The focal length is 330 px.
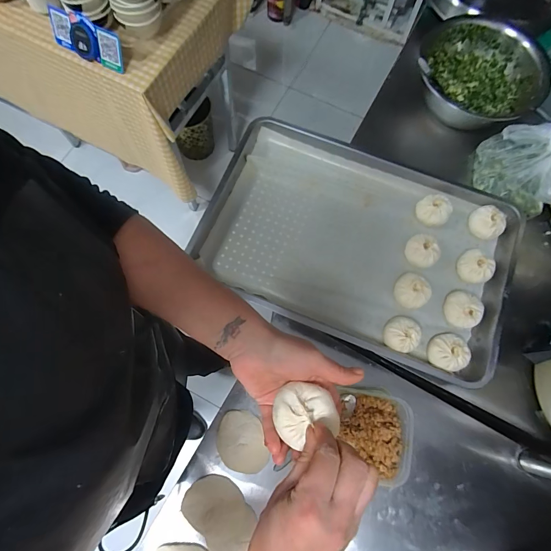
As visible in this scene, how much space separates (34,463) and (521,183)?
2.958ft

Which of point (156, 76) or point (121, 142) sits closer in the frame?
point (156, 76)

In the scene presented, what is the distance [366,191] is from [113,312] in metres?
0.594

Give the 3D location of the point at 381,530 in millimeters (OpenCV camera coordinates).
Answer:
(177, 426, 525)

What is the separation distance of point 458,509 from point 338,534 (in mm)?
455

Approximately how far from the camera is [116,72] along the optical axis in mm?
916

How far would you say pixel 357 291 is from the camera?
25.84 inches

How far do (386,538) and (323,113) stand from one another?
1986mm

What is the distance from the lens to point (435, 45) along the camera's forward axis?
0.835 m

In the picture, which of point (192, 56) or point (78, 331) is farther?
point (192, 56)

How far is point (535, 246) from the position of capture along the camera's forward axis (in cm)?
72.5

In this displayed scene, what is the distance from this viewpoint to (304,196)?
2.354ft

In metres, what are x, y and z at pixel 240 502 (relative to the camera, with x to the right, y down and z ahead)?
(-0.059, 0.376, 0.513)

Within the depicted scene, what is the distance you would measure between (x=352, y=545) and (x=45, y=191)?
2.140ft

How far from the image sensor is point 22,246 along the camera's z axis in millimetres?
212

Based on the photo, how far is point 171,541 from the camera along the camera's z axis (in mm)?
499

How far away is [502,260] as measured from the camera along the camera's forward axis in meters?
0.686

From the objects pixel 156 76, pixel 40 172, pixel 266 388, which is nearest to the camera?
pixel 40 172

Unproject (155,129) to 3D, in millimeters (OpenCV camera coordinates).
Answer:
(-365, -437, 1018)

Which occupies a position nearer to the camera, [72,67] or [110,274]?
[110,274]

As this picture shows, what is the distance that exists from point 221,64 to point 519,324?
1.241 m

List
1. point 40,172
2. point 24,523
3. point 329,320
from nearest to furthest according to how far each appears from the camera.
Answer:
point 24,523 → point 40,172 → point 329,320

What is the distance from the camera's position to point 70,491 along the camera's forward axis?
0.691ft
